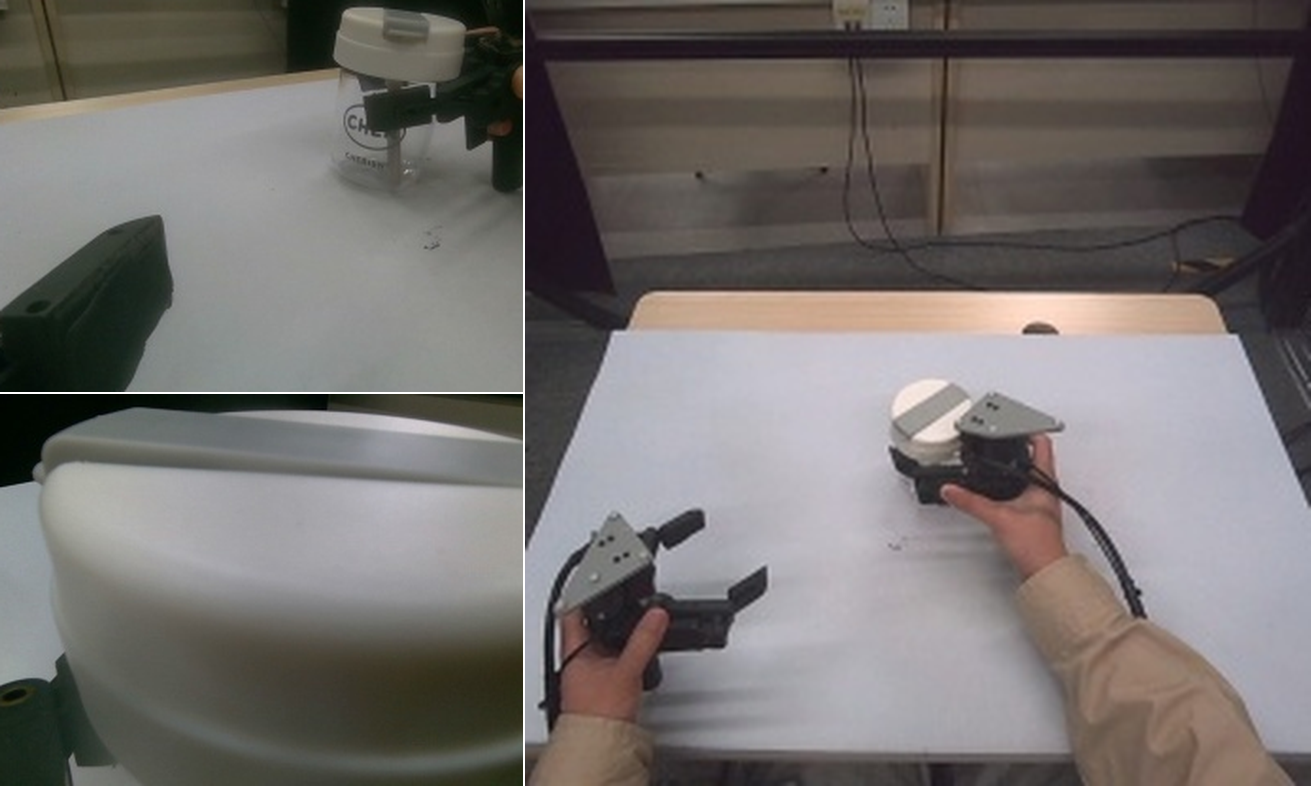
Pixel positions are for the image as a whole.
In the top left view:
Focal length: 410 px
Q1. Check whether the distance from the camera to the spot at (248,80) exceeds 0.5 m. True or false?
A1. True.

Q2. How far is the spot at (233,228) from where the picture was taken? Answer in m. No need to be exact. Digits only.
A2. 0.25

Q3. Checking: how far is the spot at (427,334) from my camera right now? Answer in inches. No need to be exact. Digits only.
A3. 7

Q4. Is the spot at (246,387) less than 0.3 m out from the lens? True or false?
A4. True.

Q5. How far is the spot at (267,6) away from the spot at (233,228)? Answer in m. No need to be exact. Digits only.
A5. 1.67

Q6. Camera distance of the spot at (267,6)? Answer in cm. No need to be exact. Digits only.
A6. 172

